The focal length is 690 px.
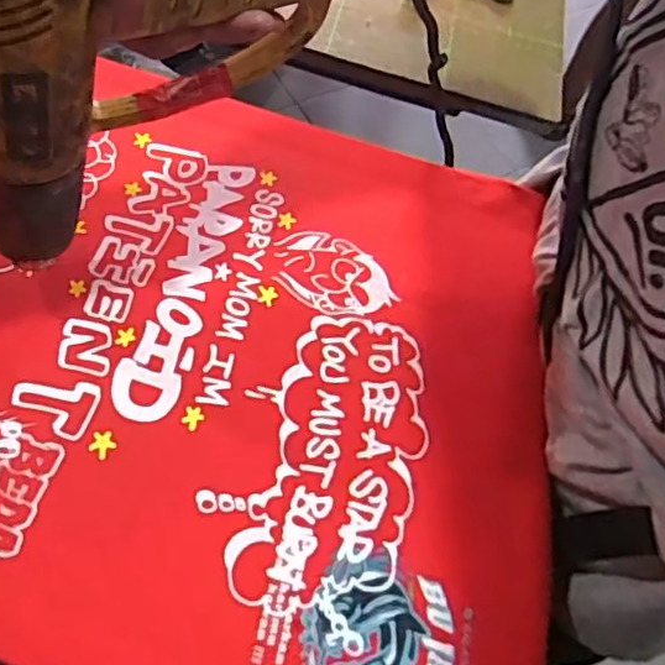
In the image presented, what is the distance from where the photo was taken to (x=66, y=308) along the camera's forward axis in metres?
0.433

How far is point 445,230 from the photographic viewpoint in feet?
1.734

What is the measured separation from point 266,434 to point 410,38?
36.5 centimetres

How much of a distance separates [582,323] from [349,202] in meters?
0.178

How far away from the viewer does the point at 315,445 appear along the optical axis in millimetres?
448

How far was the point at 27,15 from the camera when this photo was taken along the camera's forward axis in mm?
247

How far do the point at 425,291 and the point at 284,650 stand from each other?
23.8cm

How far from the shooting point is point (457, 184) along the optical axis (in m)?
0.547

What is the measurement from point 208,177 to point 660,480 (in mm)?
318

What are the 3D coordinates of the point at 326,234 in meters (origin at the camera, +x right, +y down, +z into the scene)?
(-0.007, -0.073, 0.510)

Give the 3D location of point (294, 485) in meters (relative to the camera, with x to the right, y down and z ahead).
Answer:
(-0.027, 0.085, 0.435)

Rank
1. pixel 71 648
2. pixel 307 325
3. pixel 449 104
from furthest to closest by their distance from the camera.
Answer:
1. pixel 449 104
2. pixel 307 325
3. pixel 71 648

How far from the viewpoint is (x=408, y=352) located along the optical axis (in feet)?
1.608

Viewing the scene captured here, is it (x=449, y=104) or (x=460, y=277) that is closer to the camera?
(x=460, y=277)

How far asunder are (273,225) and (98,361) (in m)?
0.161

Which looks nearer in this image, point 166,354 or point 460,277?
point 166,354

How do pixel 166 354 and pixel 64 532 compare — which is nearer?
pixel 64 532

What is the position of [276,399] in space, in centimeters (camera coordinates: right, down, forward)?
(-3.9, 3.9, 45.1)

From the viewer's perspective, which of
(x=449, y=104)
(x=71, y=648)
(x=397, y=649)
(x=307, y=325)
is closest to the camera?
(x=71, y=648)

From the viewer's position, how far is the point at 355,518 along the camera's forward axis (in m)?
0.440

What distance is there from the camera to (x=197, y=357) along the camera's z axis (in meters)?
0.447

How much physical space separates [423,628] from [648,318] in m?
0.199

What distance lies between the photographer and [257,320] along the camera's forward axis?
18.48 inches
